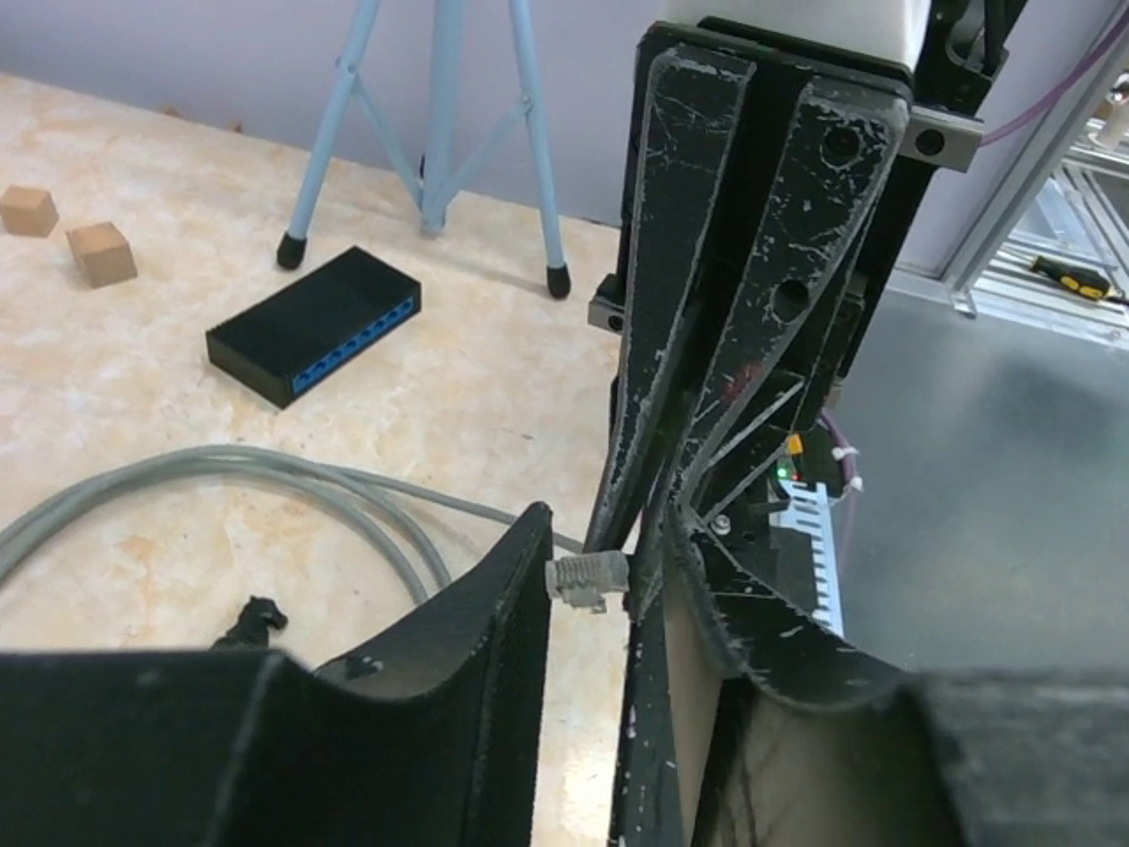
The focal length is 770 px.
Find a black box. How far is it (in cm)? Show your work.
Pixel: (297, 336)
Edge pixels: (233, 376), (408, 275)
Span in pixels = sqrt((408 - 233)^2 + (376 - 275)^2) = 202 px
True span ≈ 14.5 cm
Distance = focal length * true span / span in pixels = 770 * 14.5 / 202 = 55.3 cm
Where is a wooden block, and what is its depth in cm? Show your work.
Pixel: (99, 247)
Edge pixels: (94, 225), (110, 283)
Span in pixels = sqrt((110 - 94)^2 + (283 - 225)^2) = 60 px
True span ≈ 4.1 cm
Distance = focal length * true span / span in pixels = 770 * 4.1 / 60 = 52.6 cm
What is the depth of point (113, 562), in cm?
40.6
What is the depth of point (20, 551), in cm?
39.5
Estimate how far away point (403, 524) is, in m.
0.457
